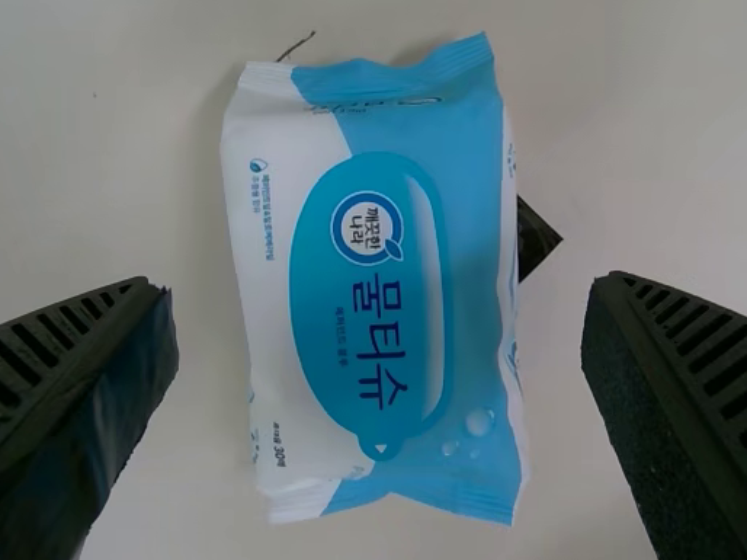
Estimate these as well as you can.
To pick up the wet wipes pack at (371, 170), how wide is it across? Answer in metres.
~0.076 metres

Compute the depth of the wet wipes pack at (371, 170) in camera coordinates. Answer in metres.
~0.149 metres

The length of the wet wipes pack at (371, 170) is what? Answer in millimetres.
~130 millimetres

